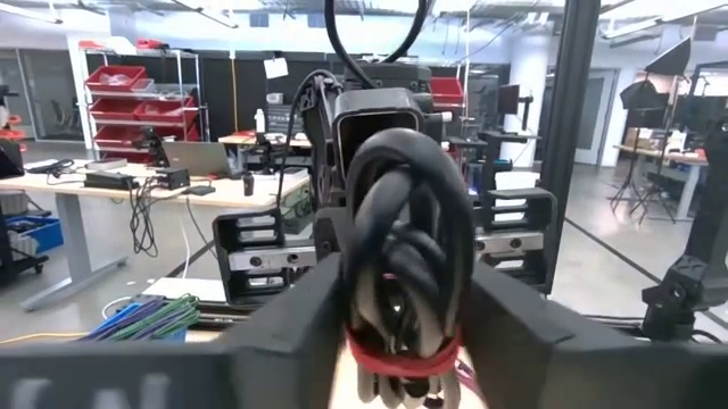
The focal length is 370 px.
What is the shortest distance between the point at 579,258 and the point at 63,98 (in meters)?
6.146

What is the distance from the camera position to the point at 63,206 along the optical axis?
7.551 ft

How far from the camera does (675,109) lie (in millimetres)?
4319

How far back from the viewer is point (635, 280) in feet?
9.818

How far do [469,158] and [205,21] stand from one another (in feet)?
12.124

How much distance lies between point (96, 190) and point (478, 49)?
4.324 meters

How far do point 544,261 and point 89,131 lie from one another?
5712 millimetres

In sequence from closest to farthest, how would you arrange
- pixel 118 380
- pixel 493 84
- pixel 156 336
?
pixel 118 380 → pixel 156 336 → pixel 493 84

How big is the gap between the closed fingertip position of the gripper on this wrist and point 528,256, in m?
0.129

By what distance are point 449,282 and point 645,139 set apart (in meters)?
5.740

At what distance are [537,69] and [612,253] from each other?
8.078 feet

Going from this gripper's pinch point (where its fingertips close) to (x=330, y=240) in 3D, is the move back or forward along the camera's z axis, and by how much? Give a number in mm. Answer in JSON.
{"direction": "forward", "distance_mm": 74}

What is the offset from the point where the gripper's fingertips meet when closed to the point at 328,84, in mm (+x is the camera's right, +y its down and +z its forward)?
(-61, -181, 375)

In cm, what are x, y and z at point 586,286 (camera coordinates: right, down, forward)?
(171.9, 62.1, 286.7)

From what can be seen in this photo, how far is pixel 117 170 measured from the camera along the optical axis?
6.632 ft

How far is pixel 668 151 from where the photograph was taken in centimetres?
445.5

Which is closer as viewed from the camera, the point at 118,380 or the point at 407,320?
the point at 118,380

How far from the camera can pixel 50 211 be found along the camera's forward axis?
10.075ft

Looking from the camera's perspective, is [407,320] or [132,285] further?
[132,285]

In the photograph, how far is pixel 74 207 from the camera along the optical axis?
2355 millimetres

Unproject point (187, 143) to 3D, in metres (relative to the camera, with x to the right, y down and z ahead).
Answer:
(-1.043, -0.372, 2.126)

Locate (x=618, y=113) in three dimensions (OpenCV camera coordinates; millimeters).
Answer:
(3246, -1226, 4717)

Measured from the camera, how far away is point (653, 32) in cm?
443.3

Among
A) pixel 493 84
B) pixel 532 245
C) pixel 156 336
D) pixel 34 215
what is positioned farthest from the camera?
pixel 493 84

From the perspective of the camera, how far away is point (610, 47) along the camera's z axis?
4708mm

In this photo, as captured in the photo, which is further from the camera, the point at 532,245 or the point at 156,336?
the point at 156,336

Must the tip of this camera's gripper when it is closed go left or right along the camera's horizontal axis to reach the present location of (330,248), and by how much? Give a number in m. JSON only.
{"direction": "left", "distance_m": 0.028}
